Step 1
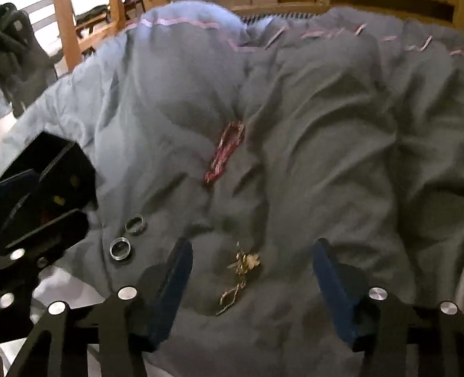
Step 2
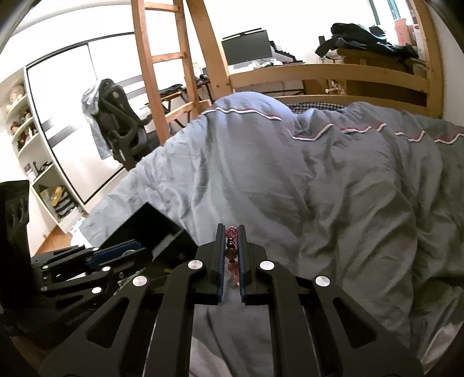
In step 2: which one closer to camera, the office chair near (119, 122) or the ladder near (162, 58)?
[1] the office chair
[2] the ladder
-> [2] the ladder
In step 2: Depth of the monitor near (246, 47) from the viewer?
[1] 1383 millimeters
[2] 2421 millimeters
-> [1] 1383 millimeters
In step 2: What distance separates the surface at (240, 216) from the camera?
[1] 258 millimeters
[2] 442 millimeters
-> [1] 258 millimeters
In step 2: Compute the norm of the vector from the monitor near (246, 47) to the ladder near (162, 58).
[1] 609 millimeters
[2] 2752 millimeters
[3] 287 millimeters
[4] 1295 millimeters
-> [4] 1295 millimeters
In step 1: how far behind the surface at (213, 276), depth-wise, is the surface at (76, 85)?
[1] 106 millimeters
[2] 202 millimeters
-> [2] 202 millimeters
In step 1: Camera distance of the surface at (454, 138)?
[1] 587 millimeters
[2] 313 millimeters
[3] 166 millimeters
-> [3] 166 millimeters
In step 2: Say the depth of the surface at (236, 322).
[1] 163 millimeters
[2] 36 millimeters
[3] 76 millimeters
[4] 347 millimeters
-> [1] 163 millimeters
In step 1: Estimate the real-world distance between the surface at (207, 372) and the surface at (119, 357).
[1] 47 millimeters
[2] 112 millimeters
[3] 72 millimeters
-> [2] 112 millimeters
